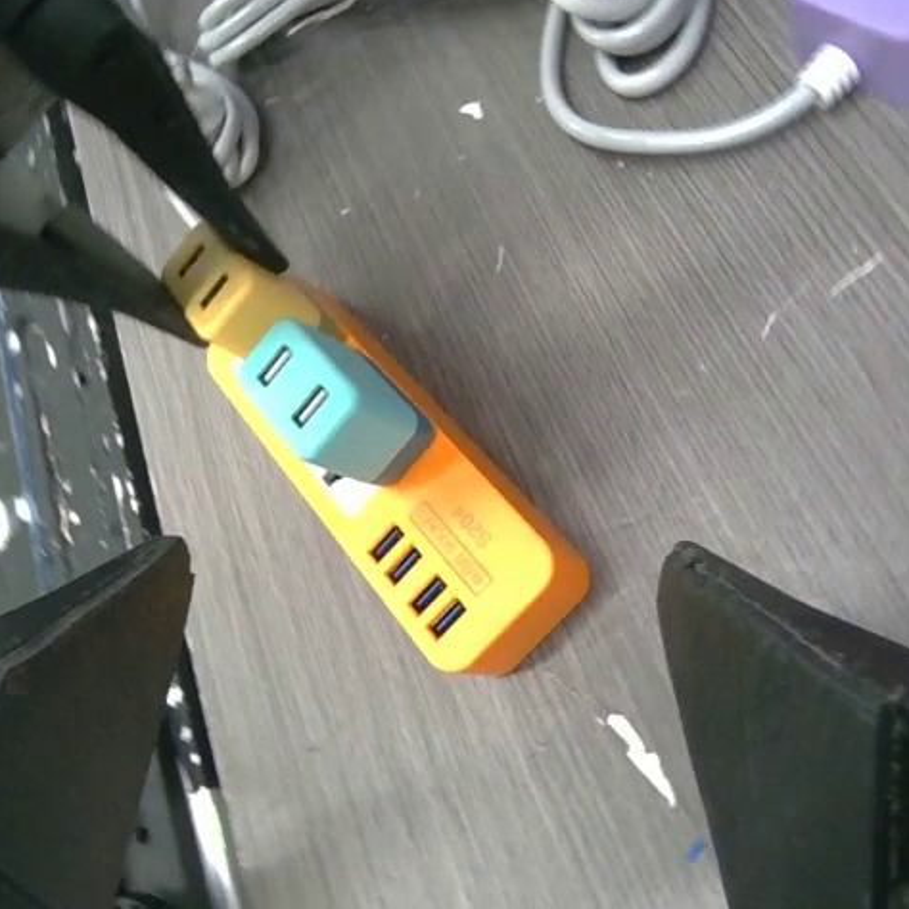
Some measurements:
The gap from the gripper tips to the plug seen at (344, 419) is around 7.5 cm.
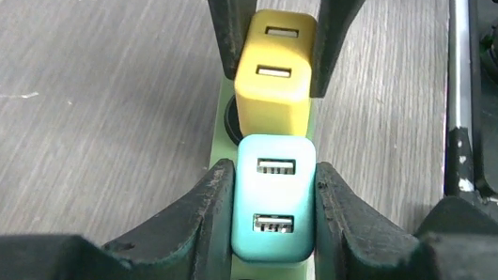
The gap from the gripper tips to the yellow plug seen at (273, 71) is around 3.7 cm.
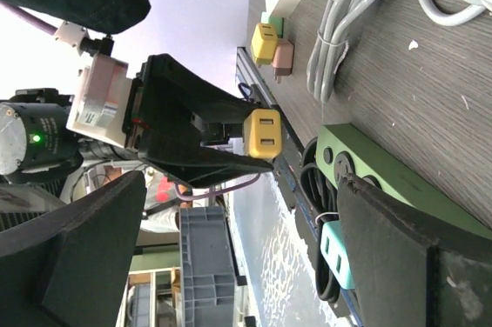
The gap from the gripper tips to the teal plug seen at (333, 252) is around 11.3 cm.
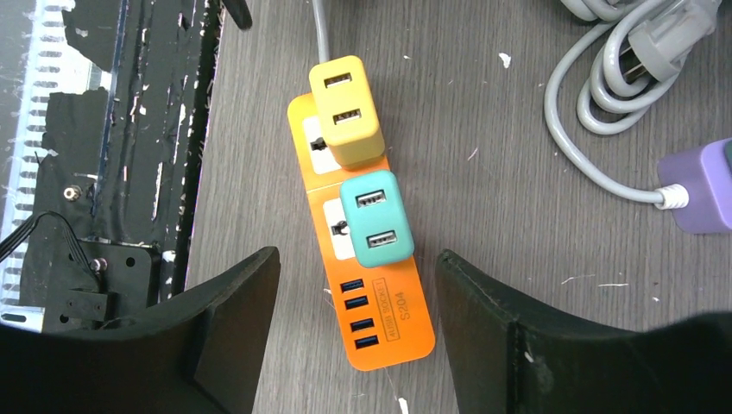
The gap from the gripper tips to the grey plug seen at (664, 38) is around 19.1 cm.
